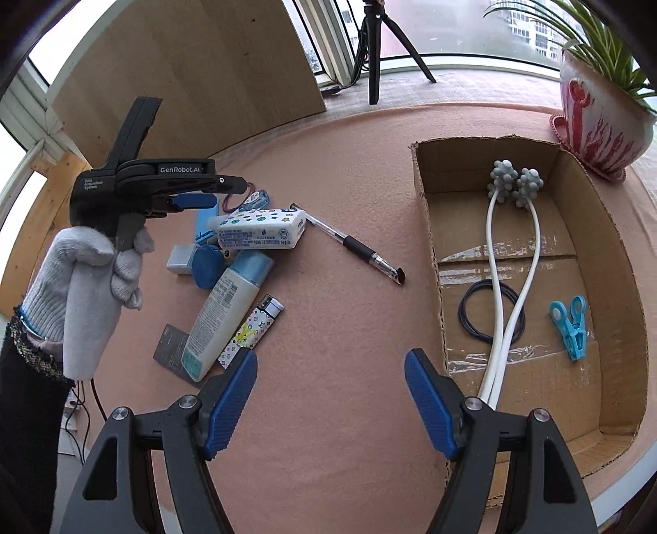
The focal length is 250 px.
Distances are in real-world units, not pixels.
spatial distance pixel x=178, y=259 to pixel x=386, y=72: 51.4cm
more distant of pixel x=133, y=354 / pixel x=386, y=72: pixel x=386, y=72
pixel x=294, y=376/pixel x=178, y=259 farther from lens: pixel x=178, y=259
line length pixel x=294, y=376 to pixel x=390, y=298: 10.4cm
